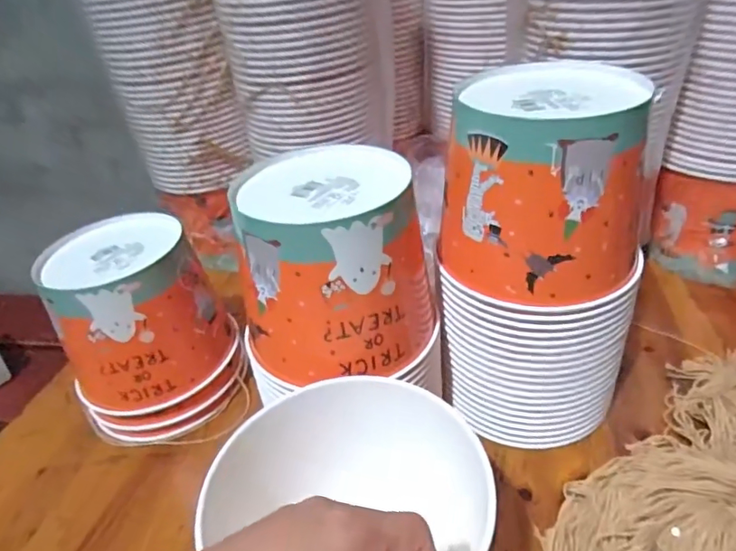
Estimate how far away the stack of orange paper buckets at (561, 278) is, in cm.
42.3
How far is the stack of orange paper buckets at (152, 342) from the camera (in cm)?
50.6
